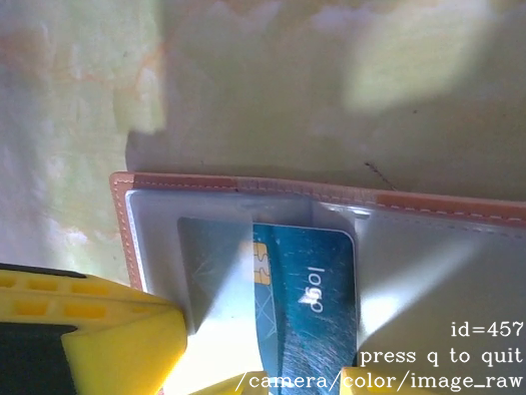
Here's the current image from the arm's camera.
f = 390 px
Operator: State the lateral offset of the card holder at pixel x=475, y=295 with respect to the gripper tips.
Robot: Roughly 3.4 cm right for the card holder at pixel x=475, y=295.
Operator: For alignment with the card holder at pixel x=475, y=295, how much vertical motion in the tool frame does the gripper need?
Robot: Target offset 2.9 cm up.
